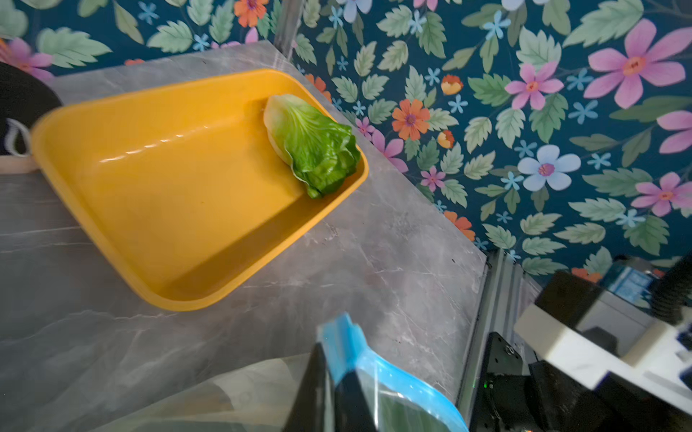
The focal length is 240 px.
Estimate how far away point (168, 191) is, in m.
0.320
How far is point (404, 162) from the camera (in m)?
0.623
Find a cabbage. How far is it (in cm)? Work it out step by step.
Pixel: (313, 143)
Edges: (279, 95), (344, 180)
Apparent size = √((344 − 279)² + (180 − 95)²) = 107 px
Physical size ≈ 16.5 cm
Depth = focal length × physical size ÷ apparent size = 240 × 16.5 ÷ 107 = 37.0 cm
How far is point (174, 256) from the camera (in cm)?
28.9
